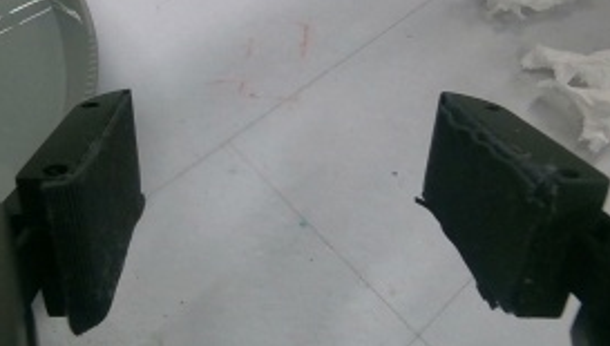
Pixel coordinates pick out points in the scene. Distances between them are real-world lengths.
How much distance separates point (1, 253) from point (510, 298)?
83 mm

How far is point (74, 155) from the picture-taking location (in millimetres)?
79

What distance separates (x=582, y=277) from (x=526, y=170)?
1.9cm

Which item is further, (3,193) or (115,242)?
(3,193)

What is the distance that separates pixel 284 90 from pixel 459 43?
0.081 meters

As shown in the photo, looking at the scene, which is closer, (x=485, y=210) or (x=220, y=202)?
(x=485, y=210)

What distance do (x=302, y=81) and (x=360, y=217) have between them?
62 mm

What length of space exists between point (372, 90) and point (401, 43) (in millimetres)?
30

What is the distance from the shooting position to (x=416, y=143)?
18.8cm

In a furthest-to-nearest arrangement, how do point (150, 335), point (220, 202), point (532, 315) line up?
1. point (220, 202)
2. point (150, 335)
3. point (532, 315)

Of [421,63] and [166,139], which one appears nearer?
[166,139]

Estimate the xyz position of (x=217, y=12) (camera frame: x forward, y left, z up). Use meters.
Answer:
(0.212, 0.039, 0.071)

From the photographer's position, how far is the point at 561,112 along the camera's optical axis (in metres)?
0.203

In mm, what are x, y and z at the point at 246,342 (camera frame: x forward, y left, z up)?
(147, 18, -52)

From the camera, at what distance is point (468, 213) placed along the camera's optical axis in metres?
0.099

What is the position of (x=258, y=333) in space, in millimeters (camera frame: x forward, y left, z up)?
(148, 15, -49)

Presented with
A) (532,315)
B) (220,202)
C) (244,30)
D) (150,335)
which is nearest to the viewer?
(532,315)

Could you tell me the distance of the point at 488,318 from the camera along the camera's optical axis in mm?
159

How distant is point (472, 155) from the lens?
96 millimetres

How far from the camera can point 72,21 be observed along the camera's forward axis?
190 mm

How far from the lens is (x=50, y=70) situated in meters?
0.185

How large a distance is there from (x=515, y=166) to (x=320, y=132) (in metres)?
0.106

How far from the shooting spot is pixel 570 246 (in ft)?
0.273
